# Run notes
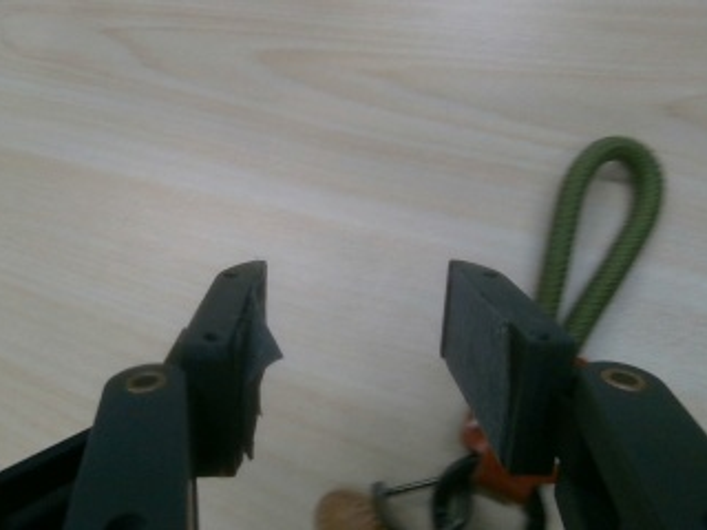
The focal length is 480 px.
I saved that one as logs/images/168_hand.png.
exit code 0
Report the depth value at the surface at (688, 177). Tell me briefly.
The scene depth at the surface at (688, 177) is 15.2 cm.
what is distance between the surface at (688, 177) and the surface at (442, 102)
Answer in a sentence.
The distance from the surface at (688, 177) to the surface at (442, 102) is 7.8 cm.
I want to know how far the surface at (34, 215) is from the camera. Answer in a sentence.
The distance from the camera to the surface at (34, 215) comes out to 17.8 cm.
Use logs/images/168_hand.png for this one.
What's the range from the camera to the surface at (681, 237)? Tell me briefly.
The surface at (681, 237) sits 14.6 cm from the camera.
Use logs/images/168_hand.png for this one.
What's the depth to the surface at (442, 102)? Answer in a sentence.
The image puts the surface at (442, 102) at a depth of 17.2 cm.
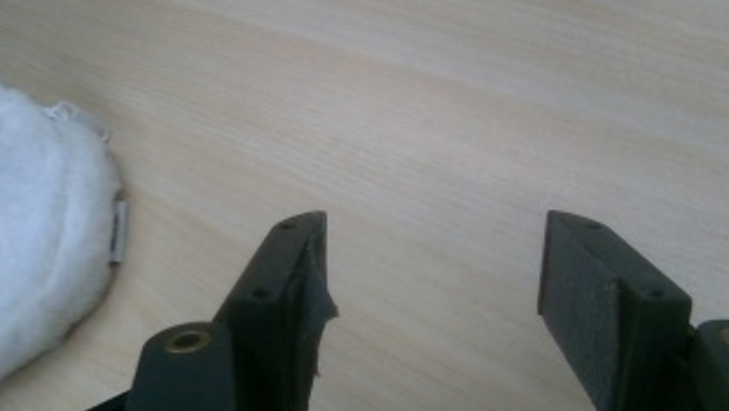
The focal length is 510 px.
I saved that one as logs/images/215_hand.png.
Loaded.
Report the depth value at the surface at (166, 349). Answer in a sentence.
Relative to the camera, the surface at (166, 349) sits at a depth of 6.6 cm.
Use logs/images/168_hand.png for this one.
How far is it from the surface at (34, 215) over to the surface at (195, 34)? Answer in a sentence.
The straight-line distance between the surface at (34, 215) and the surface at (195, 34) is 10.0 cm.
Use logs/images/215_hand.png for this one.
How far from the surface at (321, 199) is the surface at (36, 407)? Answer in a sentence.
The Euclidean distance from the surface at (36, 407) to the surface at (321, 199) measures 13.7 cm.
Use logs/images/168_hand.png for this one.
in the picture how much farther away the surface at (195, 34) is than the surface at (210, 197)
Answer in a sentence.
The surface at (195, 34) sits deeper in the scene than the surface at (210, 197), by 2.8 cm.
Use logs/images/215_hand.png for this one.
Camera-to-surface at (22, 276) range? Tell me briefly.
The surface at (22, 276) is at a depth of 18.6 cm.
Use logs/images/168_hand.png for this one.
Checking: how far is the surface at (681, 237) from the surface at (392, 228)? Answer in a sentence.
distance from the surface at (681, 237) to the surface at (392, 228) is roughly 8.3 cm
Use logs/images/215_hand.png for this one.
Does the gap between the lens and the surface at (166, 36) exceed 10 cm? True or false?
True.
